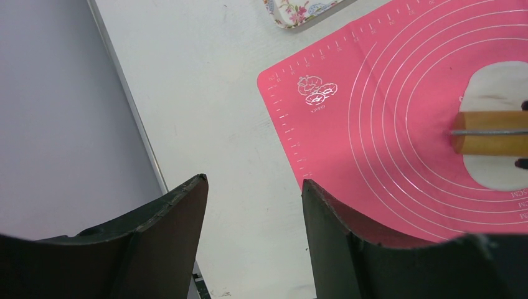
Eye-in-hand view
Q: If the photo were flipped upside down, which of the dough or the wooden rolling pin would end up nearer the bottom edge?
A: The dough
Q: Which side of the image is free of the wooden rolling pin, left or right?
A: Left
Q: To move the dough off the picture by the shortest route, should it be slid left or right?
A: Right
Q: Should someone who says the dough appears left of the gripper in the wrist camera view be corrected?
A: Yes
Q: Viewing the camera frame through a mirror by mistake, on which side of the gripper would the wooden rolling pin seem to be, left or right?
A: Left
